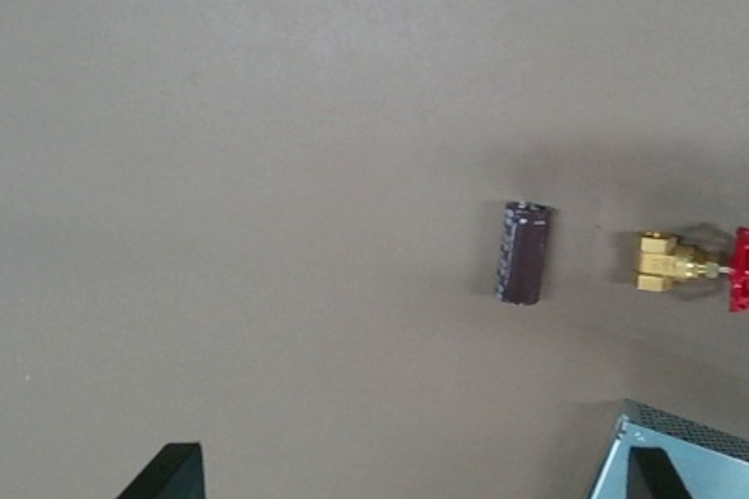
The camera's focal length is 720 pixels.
1. If a card slides sideways across the lens and the brass valve @ column 666, row 262 is still visible after the dark brown electrolytic capacitor @ column 525, row 219 is hidden, which side did the card come from, left or right?
Left.
2. Holding the gripper still, which way must the dark brown electrolytic capacitor @ column 525, row 219 be shifted, left or right as the camera sees it, to end up at the gripper?
Left.
3. With respect to the brass valve @ column 666, row 262, does a rightward slide of the gripper in the camera image move it toward it or away from it?
Toward it.
